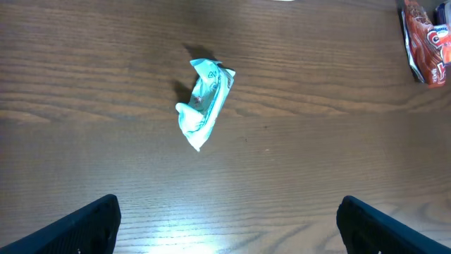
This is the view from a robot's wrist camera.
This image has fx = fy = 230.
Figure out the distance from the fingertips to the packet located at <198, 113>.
19.6 centimeters
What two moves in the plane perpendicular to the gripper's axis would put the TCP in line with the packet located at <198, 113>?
left: 3.5 centimeters; down: 3.6 centimeters
